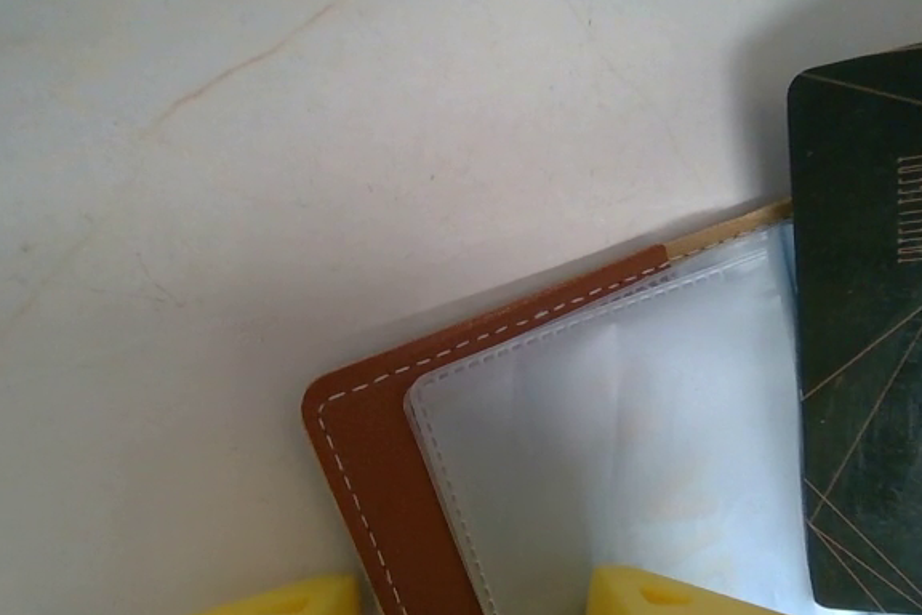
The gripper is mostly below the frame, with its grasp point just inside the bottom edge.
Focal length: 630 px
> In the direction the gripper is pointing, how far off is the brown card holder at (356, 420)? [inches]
0.2 inches
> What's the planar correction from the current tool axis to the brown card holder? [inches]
0.6 inches to the left; 1.1 inches up
